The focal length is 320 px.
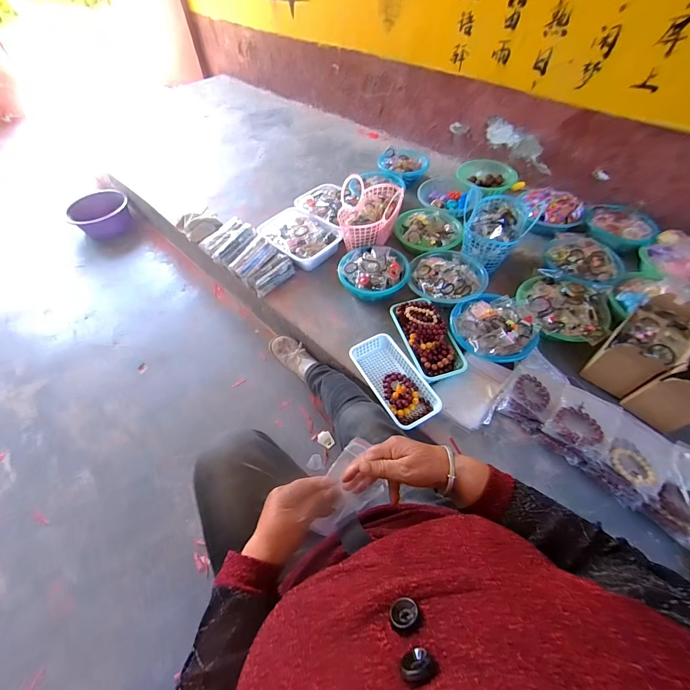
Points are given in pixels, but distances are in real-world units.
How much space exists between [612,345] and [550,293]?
0.233m

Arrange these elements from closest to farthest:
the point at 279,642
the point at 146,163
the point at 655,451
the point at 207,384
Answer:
the point at 279,642
the point at 655,451
the point at 207,384
the point at 146,163

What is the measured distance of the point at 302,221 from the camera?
117.3 centimetres

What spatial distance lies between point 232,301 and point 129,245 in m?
0.745

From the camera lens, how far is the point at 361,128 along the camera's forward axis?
180.4 centimetres

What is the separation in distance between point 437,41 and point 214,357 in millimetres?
1603

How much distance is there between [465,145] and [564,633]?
1772mm

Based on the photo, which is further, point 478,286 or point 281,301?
point 281,301

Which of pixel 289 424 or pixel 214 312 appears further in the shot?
pixel 214 312

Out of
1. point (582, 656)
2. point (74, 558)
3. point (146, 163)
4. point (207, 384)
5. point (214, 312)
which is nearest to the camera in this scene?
point (582, 656)

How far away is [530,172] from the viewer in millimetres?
1372

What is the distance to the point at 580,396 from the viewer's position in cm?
75.4

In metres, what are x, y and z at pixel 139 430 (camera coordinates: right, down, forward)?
(-0.644, 0.267, 1.002)

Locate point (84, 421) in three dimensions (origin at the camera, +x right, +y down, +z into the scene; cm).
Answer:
(-83.7, 24.5, 102.6)

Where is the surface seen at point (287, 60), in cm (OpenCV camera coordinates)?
(-35.4, -176.0, 197.4)

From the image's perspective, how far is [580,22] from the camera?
106.1cm

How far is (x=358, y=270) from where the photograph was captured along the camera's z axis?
3.334 ft

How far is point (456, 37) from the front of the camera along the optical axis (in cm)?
130.0

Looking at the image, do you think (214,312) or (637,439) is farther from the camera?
(214,312)

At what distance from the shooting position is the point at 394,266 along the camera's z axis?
1005mm

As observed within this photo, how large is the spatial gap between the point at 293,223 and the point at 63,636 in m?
1.289

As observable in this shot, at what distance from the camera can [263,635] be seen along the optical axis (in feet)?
0.923

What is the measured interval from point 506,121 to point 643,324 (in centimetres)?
108.6
